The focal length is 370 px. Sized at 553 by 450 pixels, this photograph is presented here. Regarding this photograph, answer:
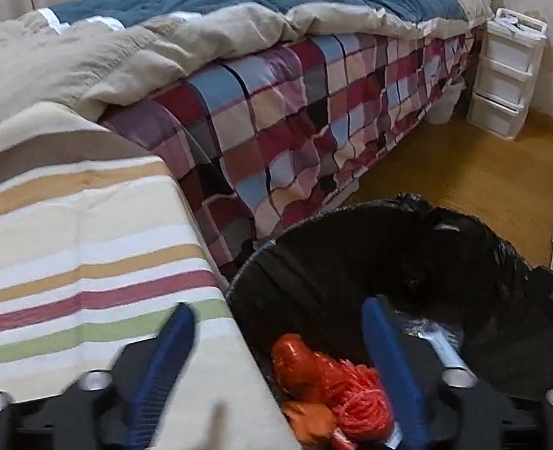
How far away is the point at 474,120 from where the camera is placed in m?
1.537

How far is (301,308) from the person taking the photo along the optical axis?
0.305 m

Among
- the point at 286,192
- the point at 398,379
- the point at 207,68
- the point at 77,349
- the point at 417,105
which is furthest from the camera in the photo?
the point at 417,105

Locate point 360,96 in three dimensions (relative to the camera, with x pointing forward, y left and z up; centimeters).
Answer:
(73.8, -17.9, 27.2)

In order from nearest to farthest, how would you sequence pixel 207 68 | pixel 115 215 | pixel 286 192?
1. pixel 115 215
2. pixel 207 68
3. pixel 286 192

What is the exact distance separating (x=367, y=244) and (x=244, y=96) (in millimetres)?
269

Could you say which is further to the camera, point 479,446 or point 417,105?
point 417,105

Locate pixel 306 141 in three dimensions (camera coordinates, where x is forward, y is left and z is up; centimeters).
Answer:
(63.4, -5.3, 14.5)

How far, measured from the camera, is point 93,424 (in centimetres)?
6.0

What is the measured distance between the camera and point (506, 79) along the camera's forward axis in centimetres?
132.9

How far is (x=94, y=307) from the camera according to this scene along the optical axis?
0.552 ft

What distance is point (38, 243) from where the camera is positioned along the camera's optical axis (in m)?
0.202

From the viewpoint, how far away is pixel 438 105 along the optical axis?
1467 millimetres

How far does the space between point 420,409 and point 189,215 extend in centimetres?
18.7

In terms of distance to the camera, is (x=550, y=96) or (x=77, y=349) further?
(x=550, y=96)

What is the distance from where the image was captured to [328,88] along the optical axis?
0.634m

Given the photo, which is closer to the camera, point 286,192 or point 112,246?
point 112,246

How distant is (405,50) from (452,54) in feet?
1.594

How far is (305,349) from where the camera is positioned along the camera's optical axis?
0.276 metres

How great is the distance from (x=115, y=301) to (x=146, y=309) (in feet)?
0.060

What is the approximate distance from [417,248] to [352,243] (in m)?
0.064

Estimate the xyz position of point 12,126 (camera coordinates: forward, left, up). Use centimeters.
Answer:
(24.1, 21.8, 8.0)

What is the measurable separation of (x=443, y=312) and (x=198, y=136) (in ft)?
1.139
